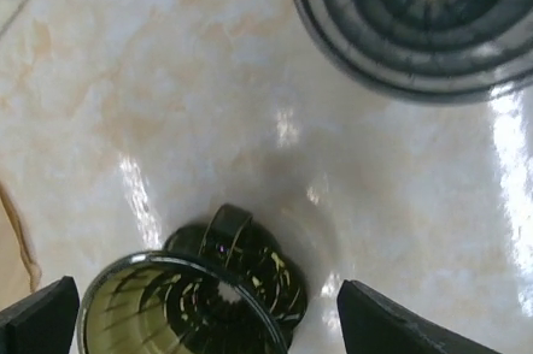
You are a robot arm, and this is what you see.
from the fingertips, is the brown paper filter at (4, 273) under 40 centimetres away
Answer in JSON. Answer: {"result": true}
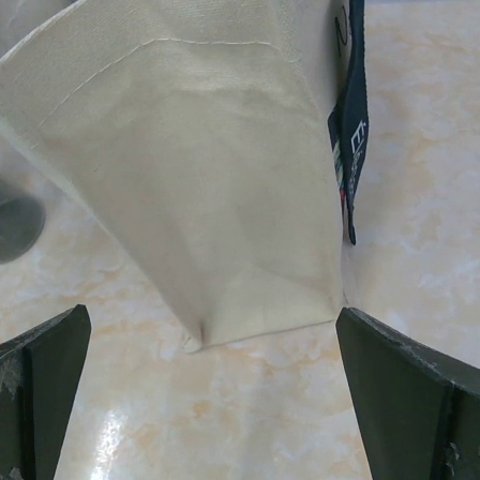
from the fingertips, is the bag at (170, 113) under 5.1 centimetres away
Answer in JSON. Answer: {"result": false}
